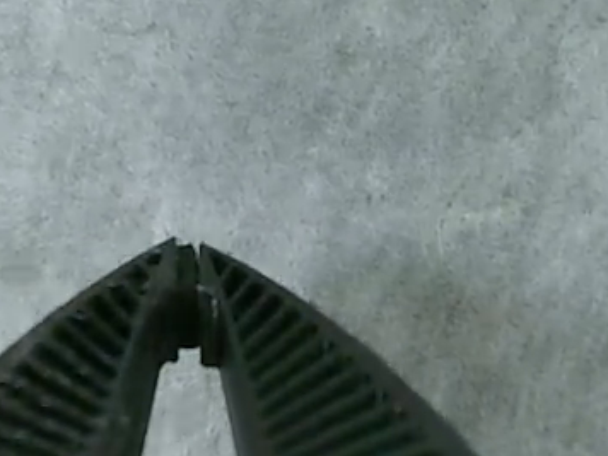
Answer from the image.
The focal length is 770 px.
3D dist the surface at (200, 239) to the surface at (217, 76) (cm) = 3
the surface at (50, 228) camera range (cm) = 15
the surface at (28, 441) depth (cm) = 9
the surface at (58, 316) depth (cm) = 11
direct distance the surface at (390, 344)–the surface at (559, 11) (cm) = 8
